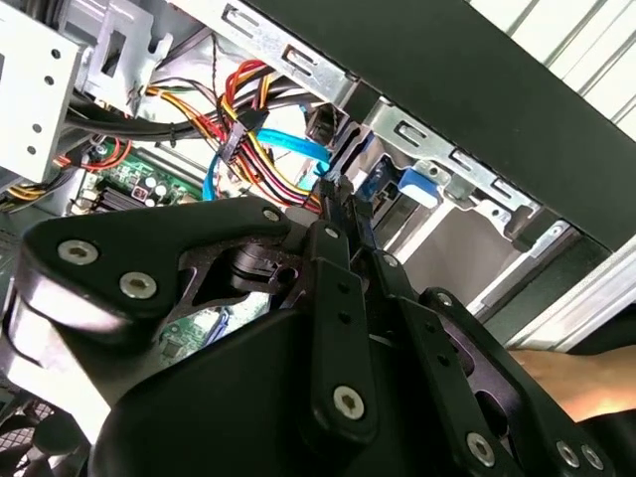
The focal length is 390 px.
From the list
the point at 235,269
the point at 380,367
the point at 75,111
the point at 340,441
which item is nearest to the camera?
the point at 340,441

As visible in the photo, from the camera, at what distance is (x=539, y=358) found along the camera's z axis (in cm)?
43.4

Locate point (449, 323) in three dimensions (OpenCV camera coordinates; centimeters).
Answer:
(3.8, 2.5, 11.1)

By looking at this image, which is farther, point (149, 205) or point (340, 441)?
point (149, 205)

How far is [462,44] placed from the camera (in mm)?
128

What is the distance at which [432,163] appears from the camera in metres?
0.163

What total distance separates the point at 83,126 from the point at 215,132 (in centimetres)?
7.0

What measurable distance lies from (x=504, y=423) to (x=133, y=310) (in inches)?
3.41

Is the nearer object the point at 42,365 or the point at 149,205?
the point at 42,365

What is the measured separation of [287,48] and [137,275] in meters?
0.096

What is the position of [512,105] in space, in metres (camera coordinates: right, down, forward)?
(0.069, -0.046, 0.138)

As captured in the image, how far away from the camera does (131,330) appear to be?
0.065m

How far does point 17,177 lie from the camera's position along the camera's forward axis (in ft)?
0.675

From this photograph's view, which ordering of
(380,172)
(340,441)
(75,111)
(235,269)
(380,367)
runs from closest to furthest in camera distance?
(340,441)
(380,367)
(235,269)
(380,172)
(75,111)

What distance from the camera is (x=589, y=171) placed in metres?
0.150

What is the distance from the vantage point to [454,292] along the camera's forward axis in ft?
0.781

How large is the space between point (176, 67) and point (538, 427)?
0.986ft

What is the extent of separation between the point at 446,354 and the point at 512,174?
94 mm

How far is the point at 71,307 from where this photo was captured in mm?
64

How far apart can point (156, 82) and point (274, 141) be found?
0.132m

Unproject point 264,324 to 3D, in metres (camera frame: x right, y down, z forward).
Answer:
(-0.011, 0.018, 0.081)

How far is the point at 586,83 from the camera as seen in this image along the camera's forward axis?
0.306m

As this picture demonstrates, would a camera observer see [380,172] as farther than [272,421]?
Yes
